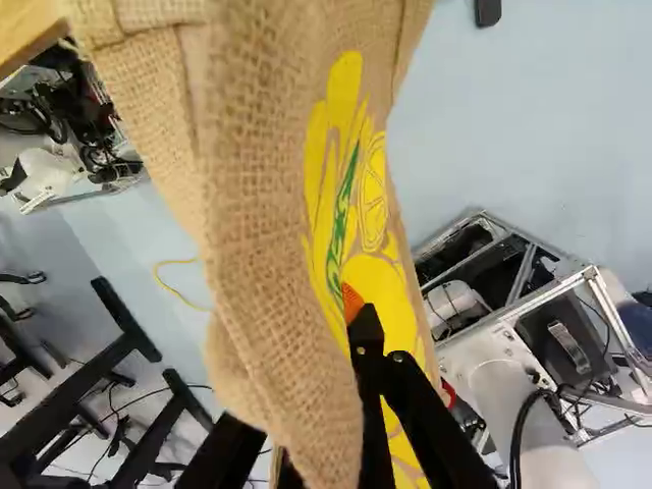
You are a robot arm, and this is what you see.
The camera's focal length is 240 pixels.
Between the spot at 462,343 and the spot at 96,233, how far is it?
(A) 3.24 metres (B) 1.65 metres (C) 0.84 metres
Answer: (B)
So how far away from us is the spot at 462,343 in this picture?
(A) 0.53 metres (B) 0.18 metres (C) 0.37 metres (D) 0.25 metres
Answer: (A)
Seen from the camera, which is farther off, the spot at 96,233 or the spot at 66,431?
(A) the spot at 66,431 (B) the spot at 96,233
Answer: (A)
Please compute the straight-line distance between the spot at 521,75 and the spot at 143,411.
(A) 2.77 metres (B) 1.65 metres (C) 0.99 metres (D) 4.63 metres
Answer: (A)
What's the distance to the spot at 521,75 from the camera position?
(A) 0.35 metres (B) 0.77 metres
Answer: (B)
